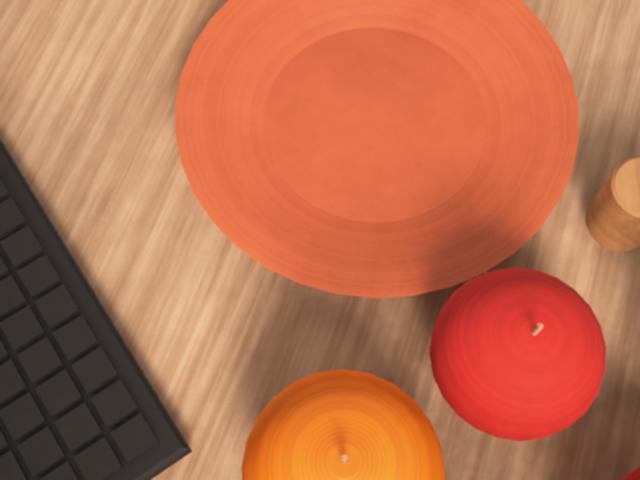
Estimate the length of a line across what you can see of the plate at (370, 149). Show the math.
True size ≈ 20.6 cm
Edge pixels: (178, 149), (576, 149)
Size in the image = 576 − 178 = 398 px
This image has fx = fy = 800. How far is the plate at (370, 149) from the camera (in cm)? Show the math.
Distance from the camera = focal length × true size / size in the image = 800 × 20.6 / 398 = 41.4 cm
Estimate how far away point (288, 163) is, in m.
0.43
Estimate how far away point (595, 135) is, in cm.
43.7
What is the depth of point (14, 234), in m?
0.40
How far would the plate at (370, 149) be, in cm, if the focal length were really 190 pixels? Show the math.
Distance from the camera = focal length × true size / size in the image = 190 × 20.6 / 398 = 9.8 cm
